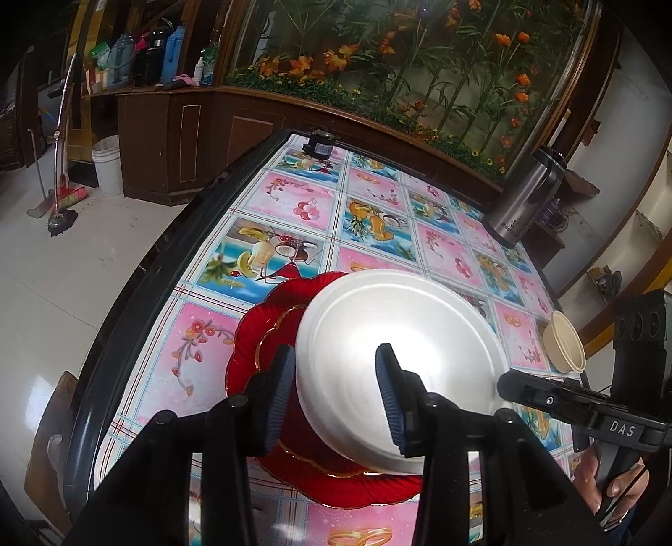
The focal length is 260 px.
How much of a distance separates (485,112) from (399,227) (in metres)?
1.281

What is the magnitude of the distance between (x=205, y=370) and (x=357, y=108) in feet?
4.446

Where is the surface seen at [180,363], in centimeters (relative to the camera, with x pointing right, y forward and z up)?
(-13.1, 18.4, -6.8)

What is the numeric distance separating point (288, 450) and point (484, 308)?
0.370m

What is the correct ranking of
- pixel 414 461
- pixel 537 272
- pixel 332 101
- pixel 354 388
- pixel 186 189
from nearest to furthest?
1. pixel 414 461
2. pixel 354 388
3. pixel 537 272
4. pixel 332 101
5. pixel 186 189

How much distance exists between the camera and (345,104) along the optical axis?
1.093 m

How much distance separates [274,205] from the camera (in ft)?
1.200

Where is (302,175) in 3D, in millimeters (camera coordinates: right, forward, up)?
(-62, 455, 202)

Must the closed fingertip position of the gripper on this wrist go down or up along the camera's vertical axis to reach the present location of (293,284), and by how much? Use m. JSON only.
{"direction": "up", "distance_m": 0.034}

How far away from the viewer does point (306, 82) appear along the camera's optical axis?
39.39 inches

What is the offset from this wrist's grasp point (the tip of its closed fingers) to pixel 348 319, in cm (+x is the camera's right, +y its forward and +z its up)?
(0.9, 4.3, 1.0)

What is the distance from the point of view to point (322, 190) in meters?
0.440

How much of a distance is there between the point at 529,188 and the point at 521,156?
108.8 centimetres

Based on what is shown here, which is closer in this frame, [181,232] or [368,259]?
[181,232]

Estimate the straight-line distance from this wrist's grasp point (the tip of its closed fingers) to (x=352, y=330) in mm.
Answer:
46

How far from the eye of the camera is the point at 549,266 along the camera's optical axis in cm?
140.8

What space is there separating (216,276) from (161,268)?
0.065 m

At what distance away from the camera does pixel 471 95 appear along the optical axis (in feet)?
3.224

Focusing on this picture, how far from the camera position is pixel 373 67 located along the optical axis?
3.077 ft

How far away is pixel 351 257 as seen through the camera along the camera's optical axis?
343mm

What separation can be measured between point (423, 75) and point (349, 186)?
42.25 inches

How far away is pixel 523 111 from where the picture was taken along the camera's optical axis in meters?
0.954

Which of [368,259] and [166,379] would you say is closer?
[166,379]

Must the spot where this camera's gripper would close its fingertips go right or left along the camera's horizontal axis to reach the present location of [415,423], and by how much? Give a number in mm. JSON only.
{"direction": "right", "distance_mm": 26}

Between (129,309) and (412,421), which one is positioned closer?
(412,421)

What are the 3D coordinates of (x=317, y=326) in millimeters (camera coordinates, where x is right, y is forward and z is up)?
(-10, 150, -25)

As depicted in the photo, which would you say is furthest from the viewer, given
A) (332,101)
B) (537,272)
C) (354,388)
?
(332,101)
